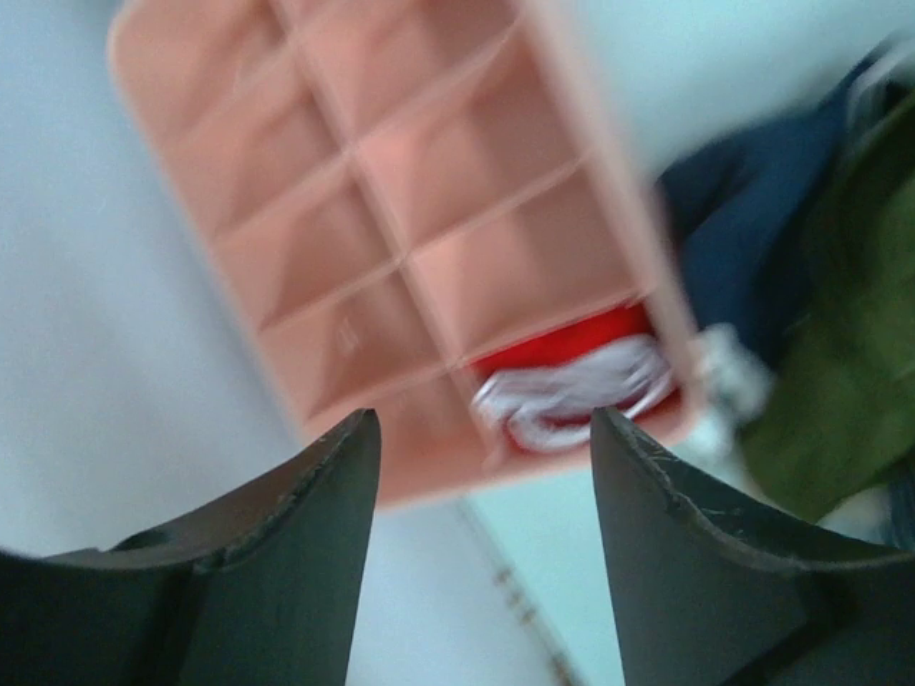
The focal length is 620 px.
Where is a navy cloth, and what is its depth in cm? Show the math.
Pixel: (741, 186)
Edge pixels: (663, 173), (802, 209)
Size in pixels = √((802 - 663)² + (209 - 173)²) = 144 px
True size ≈ 6.6 cm
Depth = focal length · true size / size in pixels = 620 · 6.6 / 144 = 28.4 cm
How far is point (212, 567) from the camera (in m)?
0.061
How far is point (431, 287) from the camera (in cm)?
32.0
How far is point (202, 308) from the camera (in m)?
0.424
